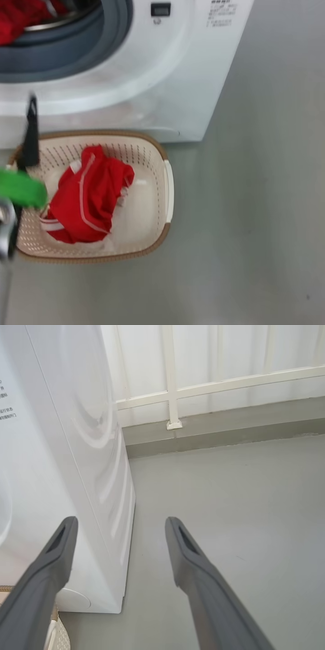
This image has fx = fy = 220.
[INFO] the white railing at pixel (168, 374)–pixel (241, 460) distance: 47 centimeters
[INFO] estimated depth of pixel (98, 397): 44 centimeters
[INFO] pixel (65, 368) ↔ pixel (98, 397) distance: 15 centimeters
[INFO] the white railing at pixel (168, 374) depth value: 97 centimeters
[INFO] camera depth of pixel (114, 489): 50 centimeters
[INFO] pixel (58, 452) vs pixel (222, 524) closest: Pixel (58, 452)
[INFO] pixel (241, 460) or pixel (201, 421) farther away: Pixel (201, 421)
